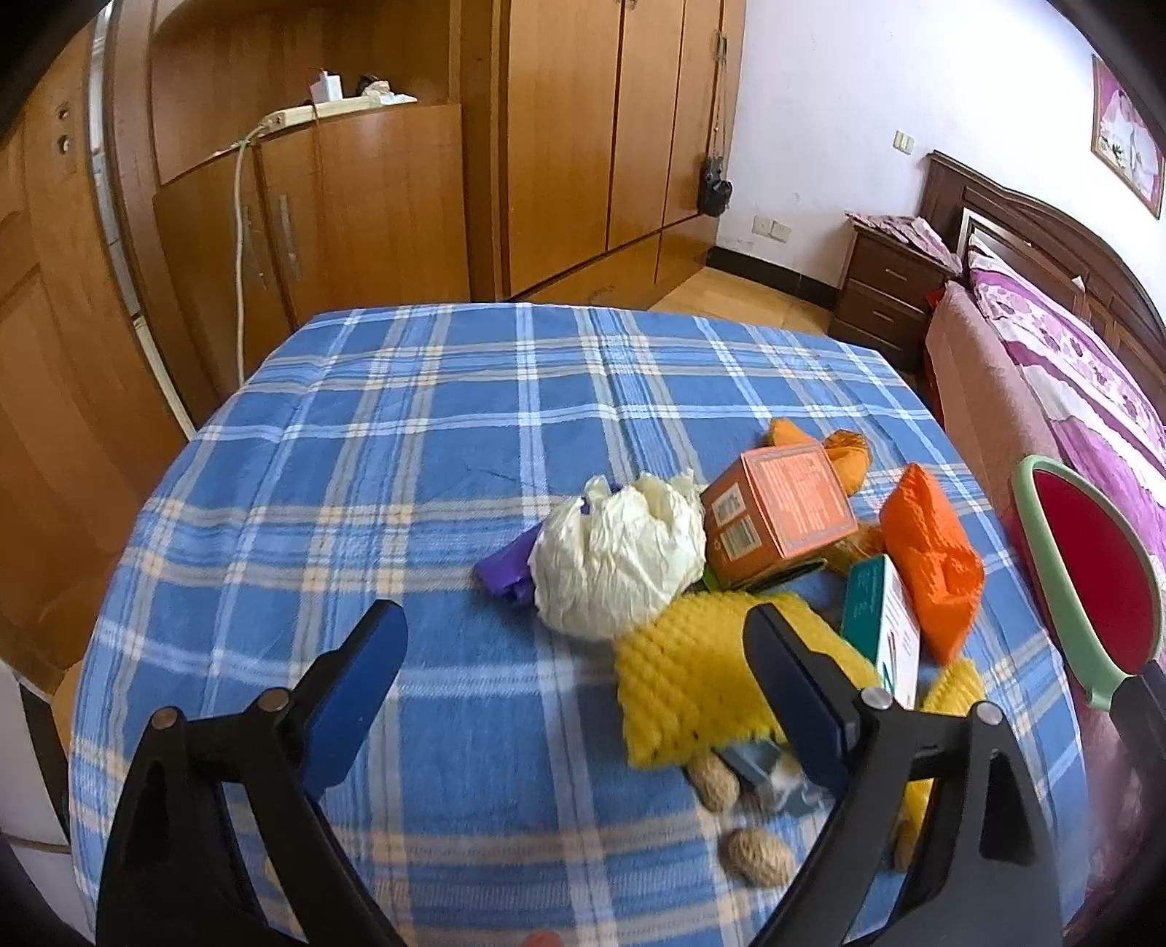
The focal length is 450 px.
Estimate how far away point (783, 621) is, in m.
0.091
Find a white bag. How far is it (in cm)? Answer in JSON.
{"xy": [609, 567], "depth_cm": 14.0}
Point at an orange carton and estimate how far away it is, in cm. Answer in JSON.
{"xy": [779, 504], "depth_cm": 15.5}
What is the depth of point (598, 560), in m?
0.141
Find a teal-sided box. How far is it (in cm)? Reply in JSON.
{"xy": [880, 623], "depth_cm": 13.0}
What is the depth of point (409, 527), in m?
0.201
